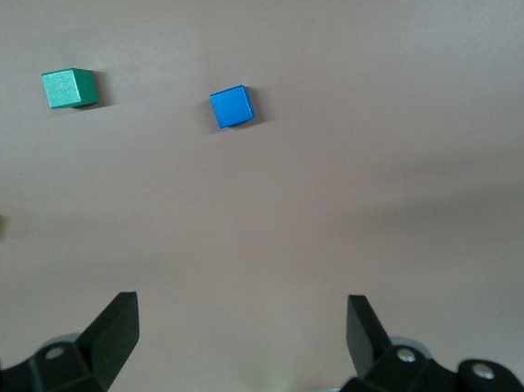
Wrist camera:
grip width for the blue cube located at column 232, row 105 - 5.2 cm
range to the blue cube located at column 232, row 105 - 49.5 cm
